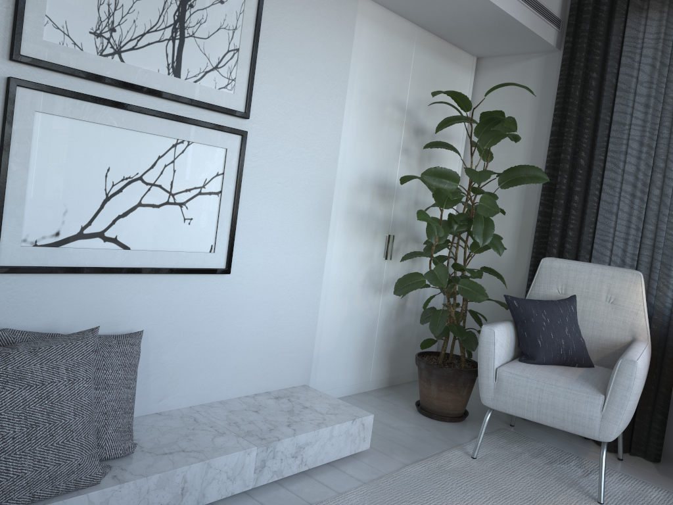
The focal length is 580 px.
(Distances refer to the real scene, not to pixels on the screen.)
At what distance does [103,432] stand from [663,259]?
2.31 metres

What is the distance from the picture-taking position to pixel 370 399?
2.90 meters

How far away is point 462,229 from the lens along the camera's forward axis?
101 inches

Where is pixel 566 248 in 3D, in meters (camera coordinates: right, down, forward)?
(1.12, 0.09, 2.82)

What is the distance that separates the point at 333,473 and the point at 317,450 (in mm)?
107

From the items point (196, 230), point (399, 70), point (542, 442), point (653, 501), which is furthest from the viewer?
point (399, 70)

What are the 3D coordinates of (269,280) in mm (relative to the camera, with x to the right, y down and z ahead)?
(-265, 201, 2288)

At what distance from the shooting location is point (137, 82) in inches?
70.2

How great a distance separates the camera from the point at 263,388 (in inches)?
92.0

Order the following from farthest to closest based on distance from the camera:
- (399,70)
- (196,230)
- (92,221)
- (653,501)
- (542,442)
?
(399,70)
(542,442)
(653,501)
(196,230)
(92,221)

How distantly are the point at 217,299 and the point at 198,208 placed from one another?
35 centimetres

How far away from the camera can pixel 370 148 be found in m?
2.79

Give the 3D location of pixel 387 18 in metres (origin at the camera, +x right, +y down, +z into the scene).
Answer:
(0.24, -1.00, 2.77)

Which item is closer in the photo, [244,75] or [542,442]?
[244,75]

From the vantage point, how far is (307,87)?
91.1 inches

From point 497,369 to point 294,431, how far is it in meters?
0.85

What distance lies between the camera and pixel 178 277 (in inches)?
78.3

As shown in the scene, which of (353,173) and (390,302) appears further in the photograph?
(390,302)

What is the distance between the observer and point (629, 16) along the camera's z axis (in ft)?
8.88

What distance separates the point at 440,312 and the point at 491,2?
1.38m

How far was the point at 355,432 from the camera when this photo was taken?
2.18 m

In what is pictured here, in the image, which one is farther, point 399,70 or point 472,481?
point 399,70

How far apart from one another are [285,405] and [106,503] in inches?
33.3
